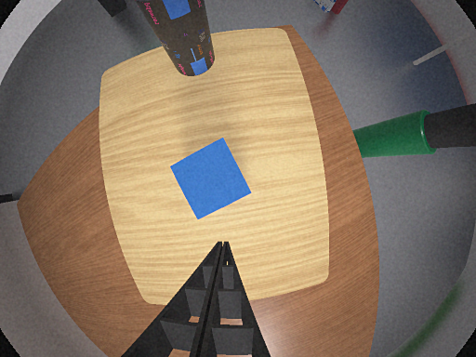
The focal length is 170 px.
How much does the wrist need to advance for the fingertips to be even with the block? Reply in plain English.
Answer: 2.0 inches ahead.
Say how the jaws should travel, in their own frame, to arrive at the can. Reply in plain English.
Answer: Looks like 1.6 inches to the left, 6.6 inches up and 0.9 inches forward.
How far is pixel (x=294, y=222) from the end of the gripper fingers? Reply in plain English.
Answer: 5.2 inches away.
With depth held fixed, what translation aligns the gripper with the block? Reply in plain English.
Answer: Shift it 0.6 inches to the left and 1.5 inches up.
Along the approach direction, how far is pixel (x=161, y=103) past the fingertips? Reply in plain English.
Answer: I'd say 4.2 inches.
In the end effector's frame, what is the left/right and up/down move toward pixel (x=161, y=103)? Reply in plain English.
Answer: Correction is 3.5 inches to the left and 5.1 inches up.
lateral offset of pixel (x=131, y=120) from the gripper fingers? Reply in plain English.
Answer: Probably 5.3 inches to the left.
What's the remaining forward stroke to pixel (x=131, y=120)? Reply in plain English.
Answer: 4.1 inches more.
